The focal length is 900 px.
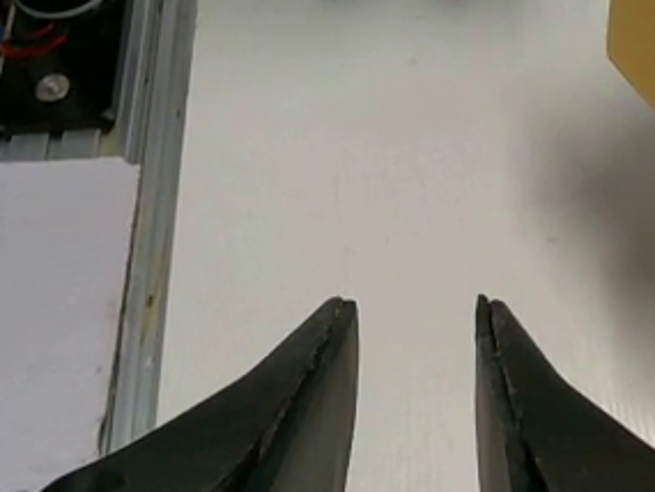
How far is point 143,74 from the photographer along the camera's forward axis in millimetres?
556

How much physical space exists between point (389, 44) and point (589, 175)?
0.148 meters

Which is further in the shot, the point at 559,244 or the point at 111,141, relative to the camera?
the point at 111,141

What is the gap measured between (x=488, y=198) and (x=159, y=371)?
192 millimetres

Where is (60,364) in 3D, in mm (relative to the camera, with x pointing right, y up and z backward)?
(-131, -59, -474)

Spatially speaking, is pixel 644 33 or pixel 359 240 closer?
pixel 644 33

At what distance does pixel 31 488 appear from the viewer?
0.447 metres

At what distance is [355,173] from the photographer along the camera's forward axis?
503 millimetres

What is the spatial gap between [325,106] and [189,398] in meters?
0.183

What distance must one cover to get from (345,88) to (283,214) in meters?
0.089

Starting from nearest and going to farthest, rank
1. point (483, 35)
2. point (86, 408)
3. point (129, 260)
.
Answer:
point (86, 408)
point (129, 260)
point (483, 35)

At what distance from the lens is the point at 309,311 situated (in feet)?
1.538

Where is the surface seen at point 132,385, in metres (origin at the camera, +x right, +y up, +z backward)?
(-0.095, -0.069, -0.466)

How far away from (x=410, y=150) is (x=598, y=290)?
5.19 inches

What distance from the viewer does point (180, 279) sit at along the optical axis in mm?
489

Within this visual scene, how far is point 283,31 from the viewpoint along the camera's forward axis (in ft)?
1.829

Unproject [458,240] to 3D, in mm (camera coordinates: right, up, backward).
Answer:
(70, 3, -474)

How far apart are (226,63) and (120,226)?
0.394ft

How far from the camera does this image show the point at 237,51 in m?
0.556

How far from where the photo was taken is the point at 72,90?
1.793 ft

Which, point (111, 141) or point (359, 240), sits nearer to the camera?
point (359, 240)

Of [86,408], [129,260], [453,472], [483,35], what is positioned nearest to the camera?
[453,472]

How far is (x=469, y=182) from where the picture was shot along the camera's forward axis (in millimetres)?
488
